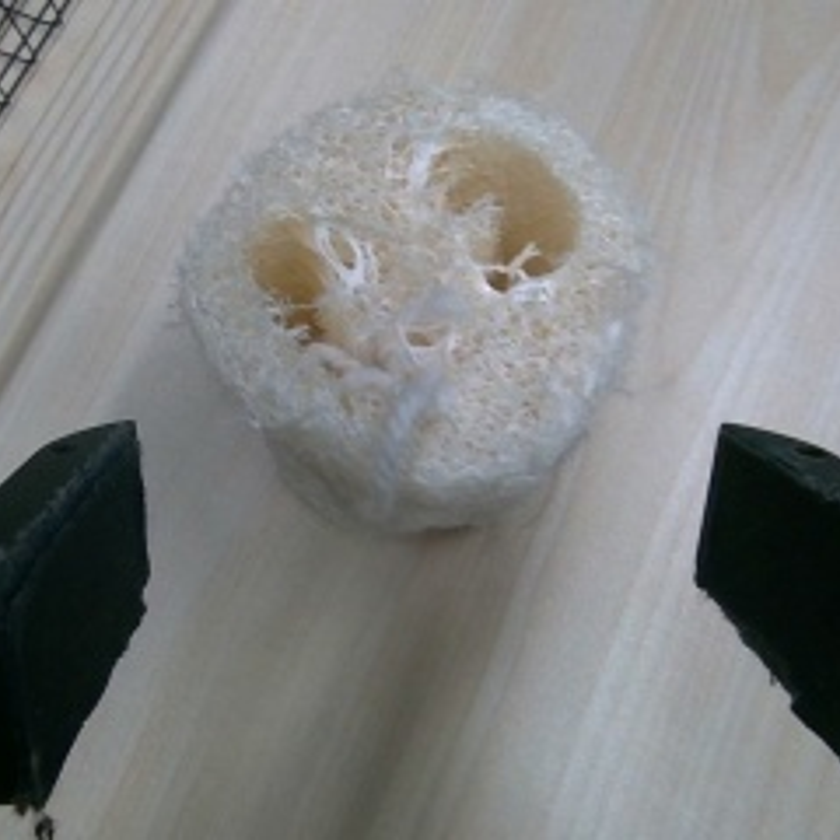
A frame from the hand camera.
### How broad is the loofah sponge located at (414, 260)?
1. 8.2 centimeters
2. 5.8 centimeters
2. 5.8 centimeters

